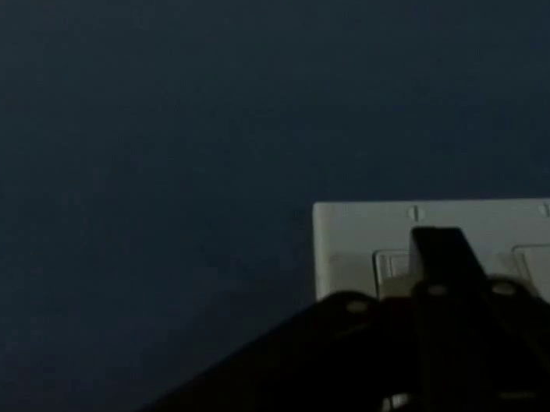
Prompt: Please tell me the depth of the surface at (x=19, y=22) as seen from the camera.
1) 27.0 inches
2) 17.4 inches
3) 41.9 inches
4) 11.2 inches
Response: 4) 11.2 inches

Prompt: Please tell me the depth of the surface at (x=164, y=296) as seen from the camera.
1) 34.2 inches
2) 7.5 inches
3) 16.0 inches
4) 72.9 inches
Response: 2) 7.5 inches

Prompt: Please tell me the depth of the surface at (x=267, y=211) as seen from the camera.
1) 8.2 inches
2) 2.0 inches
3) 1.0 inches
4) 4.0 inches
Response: 1) 8.2 inches

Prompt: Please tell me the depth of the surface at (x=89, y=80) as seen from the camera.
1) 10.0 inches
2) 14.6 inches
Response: 1) 10.0 inches

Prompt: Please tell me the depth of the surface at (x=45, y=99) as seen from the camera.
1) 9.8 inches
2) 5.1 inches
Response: 1) 9.8 inches

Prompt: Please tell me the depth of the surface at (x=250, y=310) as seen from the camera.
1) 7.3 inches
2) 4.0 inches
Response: 1) 7.3 inches

